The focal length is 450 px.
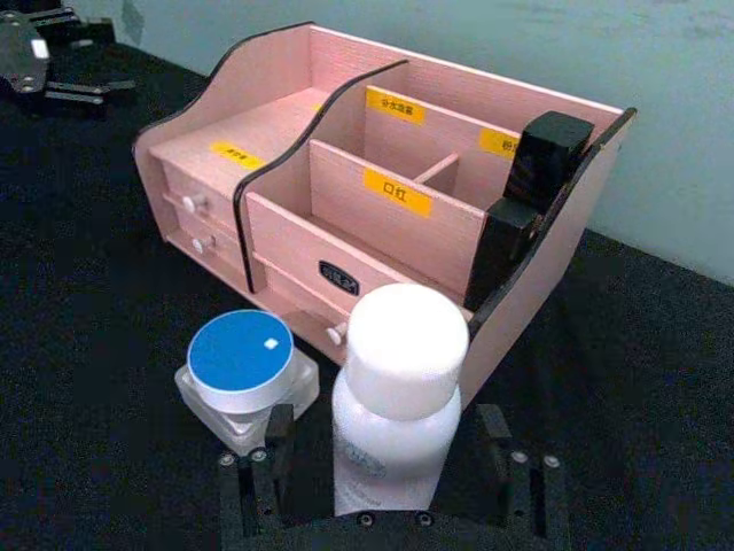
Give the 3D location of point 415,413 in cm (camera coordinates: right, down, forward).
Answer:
(1.5, 4.0, 13.1)

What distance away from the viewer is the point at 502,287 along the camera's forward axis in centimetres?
21.0

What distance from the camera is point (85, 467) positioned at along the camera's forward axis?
23.7 cm

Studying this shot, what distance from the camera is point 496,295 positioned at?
0.680 ft

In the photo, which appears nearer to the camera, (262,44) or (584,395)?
(584,395)

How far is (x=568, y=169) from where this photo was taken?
227 millimetres

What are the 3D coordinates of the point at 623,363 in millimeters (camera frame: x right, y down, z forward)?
(173, 58, 299)

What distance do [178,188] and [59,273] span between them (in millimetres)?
116

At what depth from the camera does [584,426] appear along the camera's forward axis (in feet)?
0.863

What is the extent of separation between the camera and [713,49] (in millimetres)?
307

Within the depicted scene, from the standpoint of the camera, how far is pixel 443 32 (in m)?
0.418

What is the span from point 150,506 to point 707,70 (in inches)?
17.47

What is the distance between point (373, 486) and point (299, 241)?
5.80 inches

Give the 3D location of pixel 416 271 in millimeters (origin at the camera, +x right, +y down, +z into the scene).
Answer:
(35, -3, 295)

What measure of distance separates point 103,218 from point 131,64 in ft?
1.415

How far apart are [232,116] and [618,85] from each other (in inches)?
12.25

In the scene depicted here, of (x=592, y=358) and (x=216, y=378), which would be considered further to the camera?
(x=592, y=358)

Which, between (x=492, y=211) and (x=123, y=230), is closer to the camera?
(x=492, y=211)

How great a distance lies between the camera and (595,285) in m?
0.356

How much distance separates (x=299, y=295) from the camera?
0.306m

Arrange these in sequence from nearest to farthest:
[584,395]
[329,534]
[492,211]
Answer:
[329,534], [492,211], [584,395]

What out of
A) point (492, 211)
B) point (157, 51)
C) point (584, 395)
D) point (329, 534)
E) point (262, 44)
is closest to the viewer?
point (329, 534)

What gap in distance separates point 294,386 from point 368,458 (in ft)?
0.341
